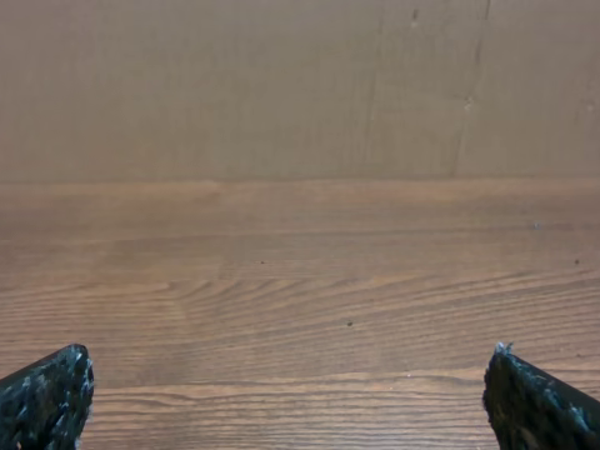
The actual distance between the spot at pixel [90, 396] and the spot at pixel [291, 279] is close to 12.5 inches.
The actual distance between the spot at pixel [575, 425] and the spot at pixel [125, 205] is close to 21.8 inches.
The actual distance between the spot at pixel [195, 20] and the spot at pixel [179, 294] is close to 14.0 inches.
